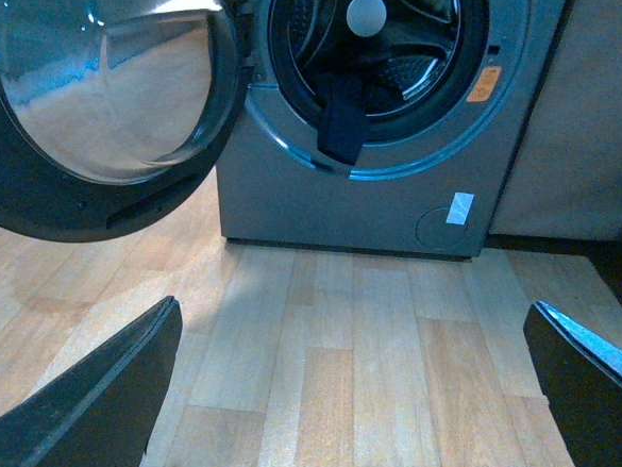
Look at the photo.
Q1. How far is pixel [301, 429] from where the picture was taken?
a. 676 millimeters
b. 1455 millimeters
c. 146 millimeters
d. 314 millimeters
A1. a.

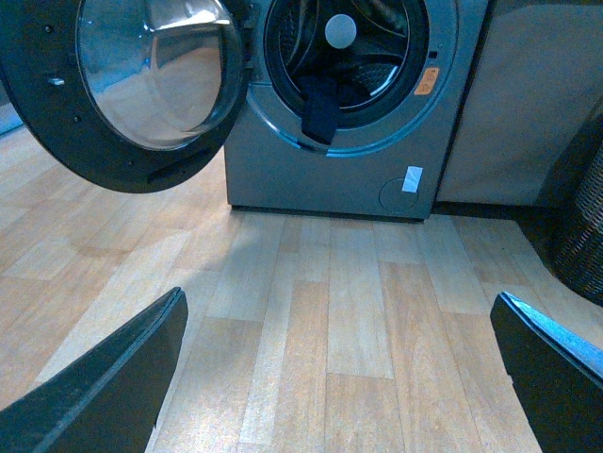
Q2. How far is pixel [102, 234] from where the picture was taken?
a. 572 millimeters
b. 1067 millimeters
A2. b.

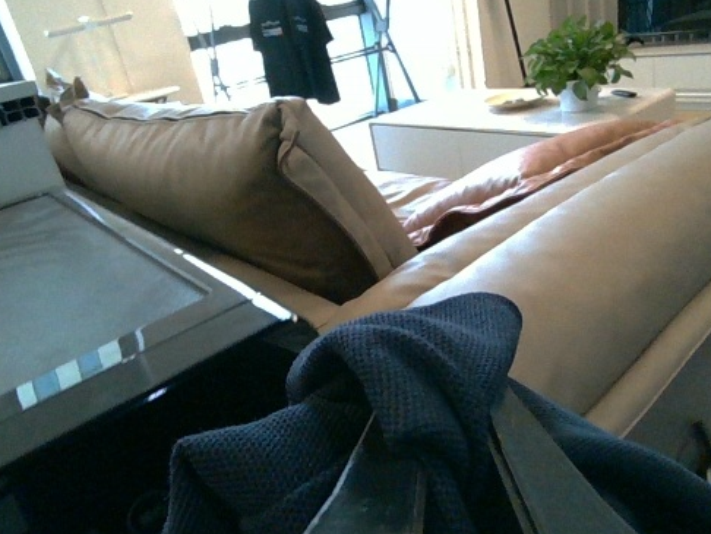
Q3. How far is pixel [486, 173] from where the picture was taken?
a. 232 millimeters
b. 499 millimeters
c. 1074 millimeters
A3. c.

